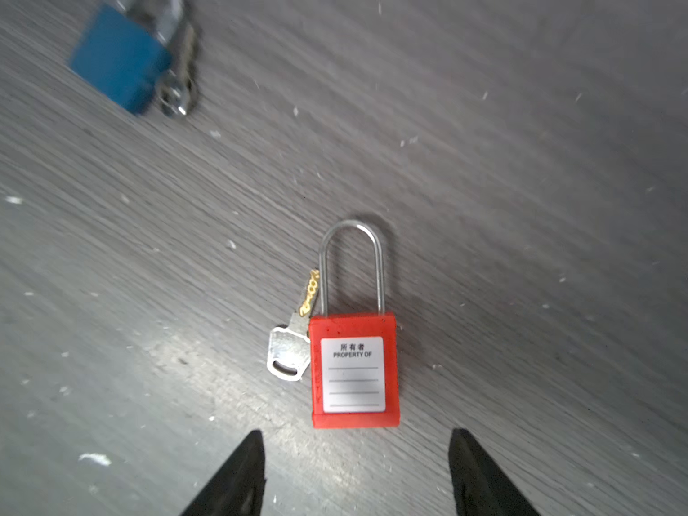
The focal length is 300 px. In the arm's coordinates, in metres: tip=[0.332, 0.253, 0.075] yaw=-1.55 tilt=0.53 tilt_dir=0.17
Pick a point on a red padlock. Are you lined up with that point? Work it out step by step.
Red padlock: pixel (353, 373)
Going straight down, the gripper lands at: (364, 401)
Error right in the image: about -0.005 m
Error up in the image: about 0.012 m
Image right, in the arm's axes = (cos(yaw), sin(yaw)) = (cos(-1.55), sin(-1.55)) = (0.021, -1.000)
Image up, in the arm's axes = (-sin(yaw), cos(yaw)) = (1.000, 0.021)
Move = error right * image right + error up * image up = -0.005 * (0.021, -1.000) + 0.012 * (1.000, 0.021) = (0.012, 0.005) m
Target = tip + move = (0.332, 0.253) + (0.012, 0.005) = (0.344, 0.258) m
Distance to move = sqrt(0.012^2 + 0.005^2) = 0.013 m
Lined up (within 0.02 m)? 0.013 < 0.02, so yes
